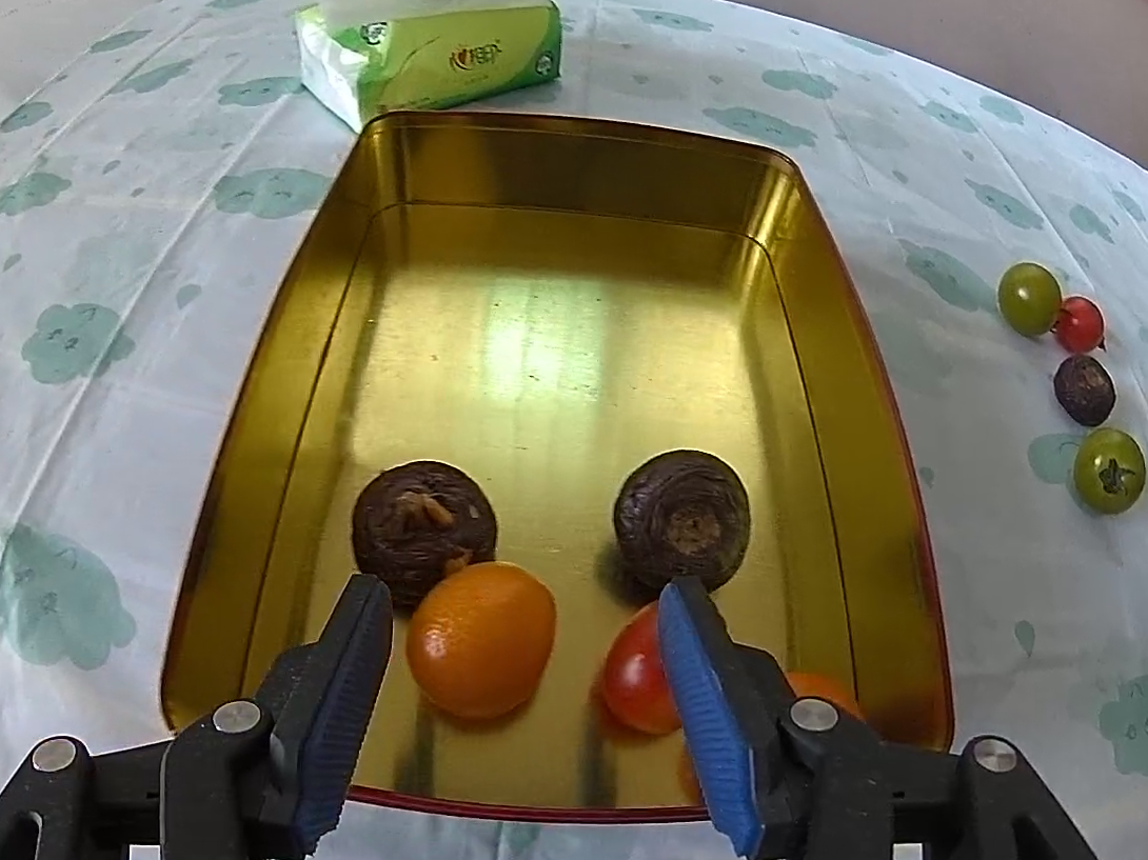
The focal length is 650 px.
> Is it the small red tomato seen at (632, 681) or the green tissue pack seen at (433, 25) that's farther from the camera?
green tissue pack
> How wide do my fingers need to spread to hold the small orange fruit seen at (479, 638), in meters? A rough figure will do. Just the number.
0.03
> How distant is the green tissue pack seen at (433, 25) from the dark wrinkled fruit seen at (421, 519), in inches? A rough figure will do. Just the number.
10
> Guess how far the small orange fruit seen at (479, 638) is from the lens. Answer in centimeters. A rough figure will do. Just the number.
14
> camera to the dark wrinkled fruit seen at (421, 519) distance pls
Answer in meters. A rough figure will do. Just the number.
0.16
